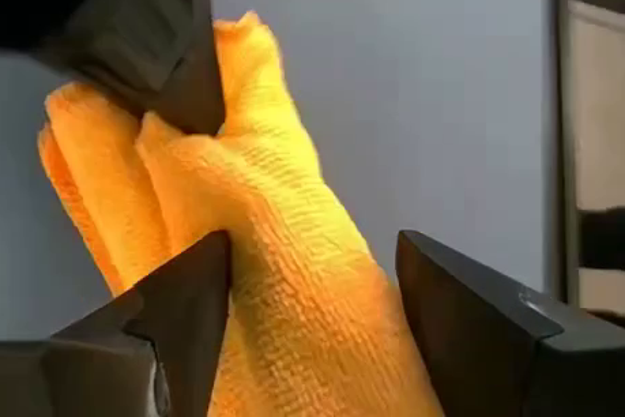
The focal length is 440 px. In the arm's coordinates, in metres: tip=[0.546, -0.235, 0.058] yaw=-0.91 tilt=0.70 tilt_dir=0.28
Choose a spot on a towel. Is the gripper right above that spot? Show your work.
Towel: pixel (282, 266)
Where the gripper would land: (312, 252)
Offset right in the image ≈ -0.010 m
Offset up in the image ≈ -0.003 m
Image right, in the arm's axes = (cos(yaw), sin(yaw)) = (cos(-0.91), sin(-0.91)) = (0.614, -0.790)
Image up, in the arm's axes = (-sin(yaw), cos(yaw)) = (0.790, 0.614)
Move = offset right × image right + offset up × image up = -0.010 × (0.614, -0.790) + (-0.003) × (0.790, 0.614) = (-0.009, 0.006) m
Target = tip + move = (0.546, -0.235) + (-0.009, 0.006) = (0.537, -0.229) m
Length of the move = √((-0.009)² + 0.006²) = 0.011 m
Lined up (within 0.02 m)? 0.011 < 0.02, so yes
